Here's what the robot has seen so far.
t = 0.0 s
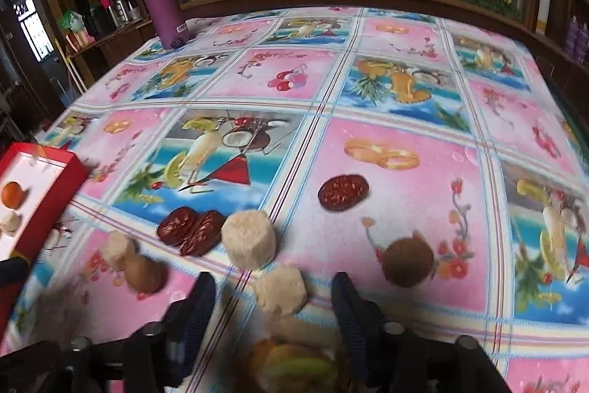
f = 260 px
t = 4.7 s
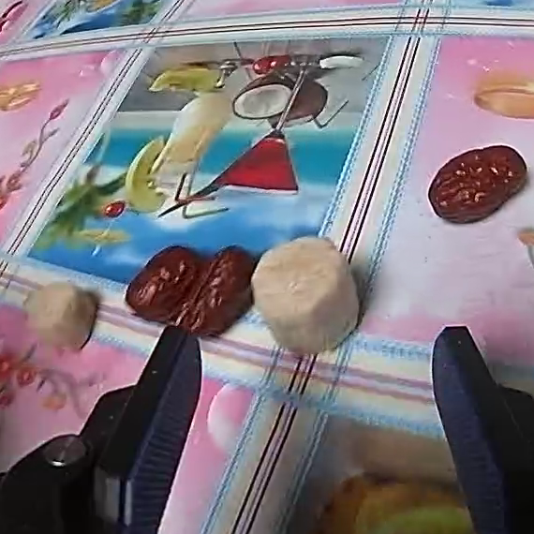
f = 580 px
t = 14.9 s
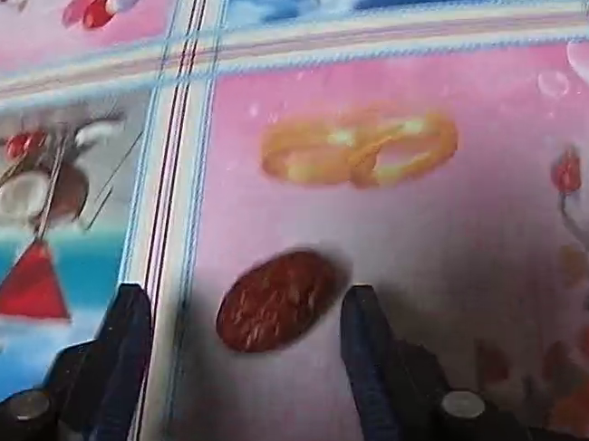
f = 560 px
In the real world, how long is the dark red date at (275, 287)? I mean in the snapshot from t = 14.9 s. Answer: 1.3 in
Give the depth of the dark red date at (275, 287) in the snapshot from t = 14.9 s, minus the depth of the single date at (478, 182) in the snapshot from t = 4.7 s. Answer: -1.0 in
